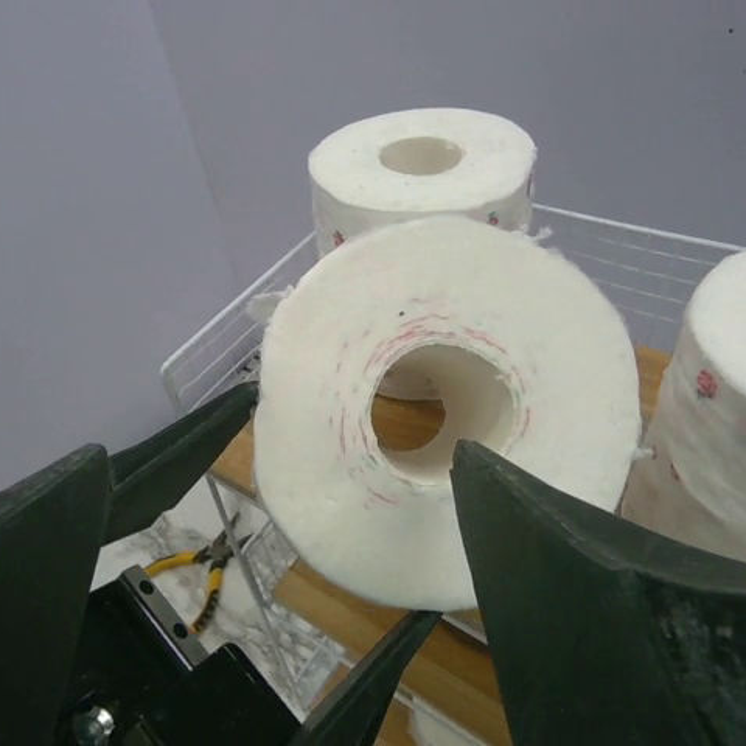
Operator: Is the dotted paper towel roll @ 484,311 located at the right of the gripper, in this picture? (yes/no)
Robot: yes
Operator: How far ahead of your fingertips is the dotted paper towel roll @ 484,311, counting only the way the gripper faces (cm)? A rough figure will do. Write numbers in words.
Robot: four centimetres
